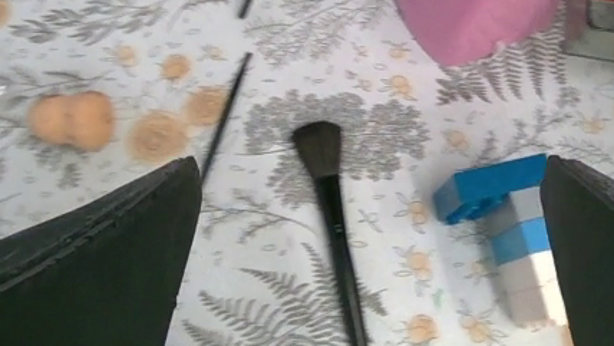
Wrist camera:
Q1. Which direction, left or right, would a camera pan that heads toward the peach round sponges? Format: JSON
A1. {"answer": "left"}

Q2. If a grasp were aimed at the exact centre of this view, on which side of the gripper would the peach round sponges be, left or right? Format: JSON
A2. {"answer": "left"}

